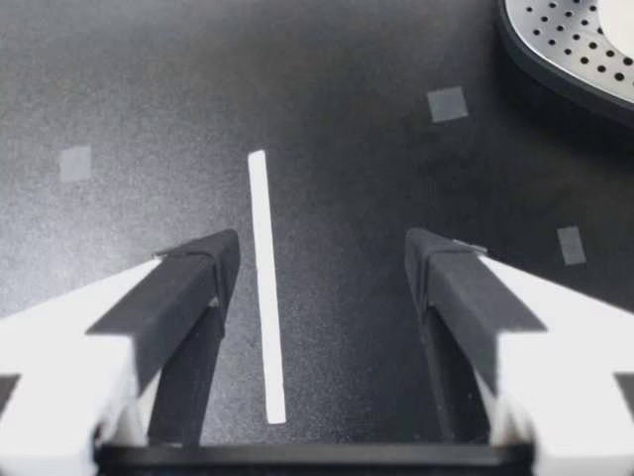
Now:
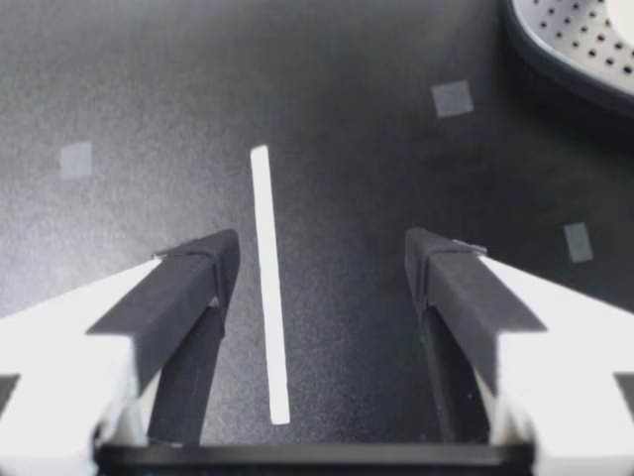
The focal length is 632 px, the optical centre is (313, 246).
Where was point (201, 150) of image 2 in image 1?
[199, 153]
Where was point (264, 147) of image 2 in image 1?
[262, 151]
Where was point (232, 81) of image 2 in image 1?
[230, 86]
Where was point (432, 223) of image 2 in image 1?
[427, 226]
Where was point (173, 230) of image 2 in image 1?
[172, 232]
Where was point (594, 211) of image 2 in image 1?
[587, 214]
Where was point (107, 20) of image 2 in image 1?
[107, 26]
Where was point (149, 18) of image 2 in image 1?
[148, 24]
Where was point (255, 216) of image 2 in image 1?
[252, 219]
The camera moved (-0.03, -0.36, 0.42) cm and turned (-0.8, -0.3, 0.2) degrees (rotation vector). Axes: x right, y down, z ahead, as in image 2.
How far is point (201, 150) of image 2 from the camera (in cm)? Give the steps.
Same point in image 1: (199, 153)
Lens distortion: small
Corrected for the turn = (199, 153) rotated by (0.8, 0.3, -0.2) degrees = (202, 144)
Shift in y = 144 - 150 = -6 px, too small to triangulate
Depth by eye ≈ 35.5 cm
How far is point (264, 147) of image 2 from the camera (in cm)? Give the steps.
Same point in image 1: (262, 151)
Lens distortion: small
Corrected for the turn = (262, 151) rotated by (0.8, 0.3, -0.2) degrees = (265, 142)
Shift in y = 142 - 147 = -5 px, too small to triangulate
Depth by eye ≈ 35.0 cm
